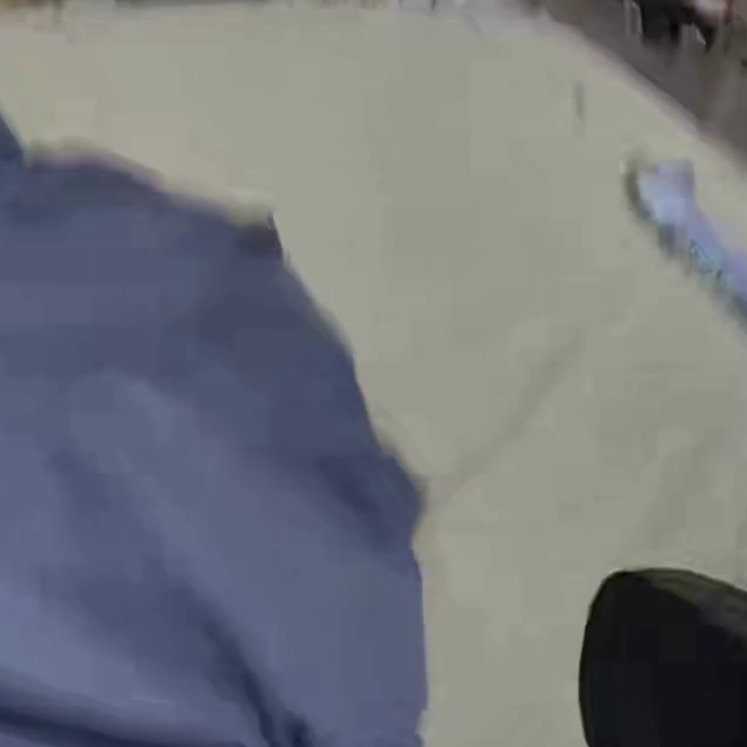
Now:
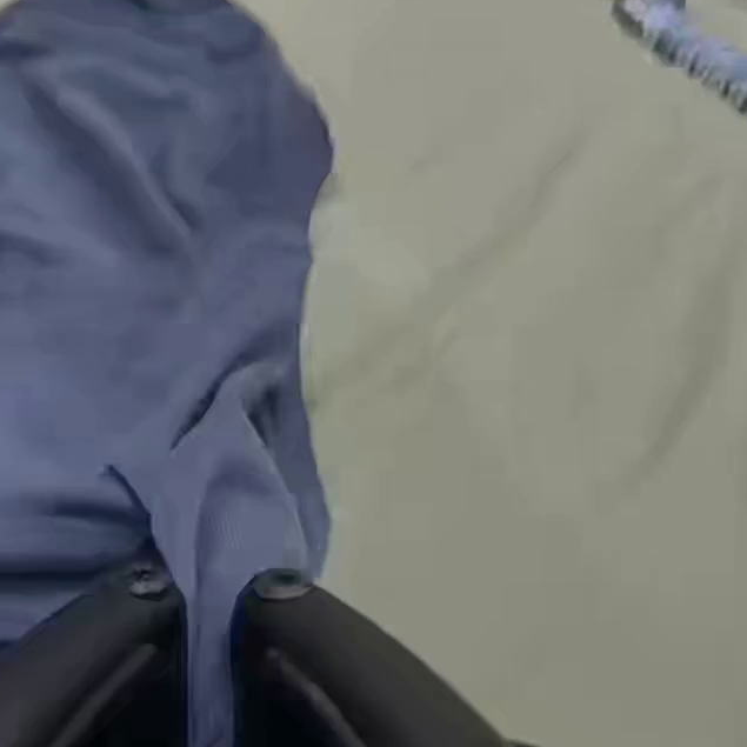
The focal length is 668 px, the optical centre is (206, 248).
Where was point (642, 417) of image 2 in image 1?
[585, 620]
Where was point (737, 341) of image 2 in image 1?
[682, 553]
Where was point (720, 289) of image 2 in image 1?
[676, 501]
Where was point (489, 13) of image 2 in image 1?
[508, 187]
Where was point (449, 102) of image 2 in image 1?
[459, 290]
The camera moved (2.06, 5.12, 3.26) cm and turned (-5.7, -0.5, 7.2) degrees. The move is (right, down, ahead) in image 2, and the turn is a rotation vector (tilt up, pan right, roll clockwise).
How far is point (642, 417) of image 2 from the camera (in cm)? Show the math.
Same point in image 1: (585, 620)
Lens distortion: too large to triangulate
Depth by eye ~ 20.2 cm
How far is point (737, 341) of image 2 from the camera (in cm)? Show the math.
Same point in image 1: (682, 553)
Lens distortion: too large to triangulate
Depth by eye ~ 22.0 cm
